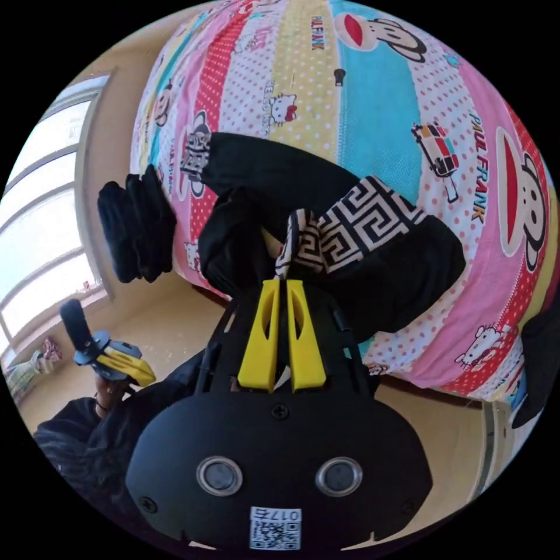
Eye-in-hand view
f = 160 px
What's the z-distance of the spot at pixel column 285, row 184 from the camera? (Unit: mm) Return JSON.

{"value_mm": 199}

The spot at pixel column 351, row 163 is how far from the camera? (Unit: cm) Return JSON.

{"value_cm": 15.0}

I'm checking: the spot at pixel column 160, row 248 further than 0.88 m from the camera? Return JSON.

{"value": false}

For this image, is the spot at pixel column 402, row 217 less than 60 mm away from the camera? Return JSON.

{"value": false}

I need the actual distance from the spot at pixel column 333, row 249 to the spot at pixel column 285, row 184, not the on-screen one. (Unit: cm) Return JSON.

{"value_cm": 11.2}

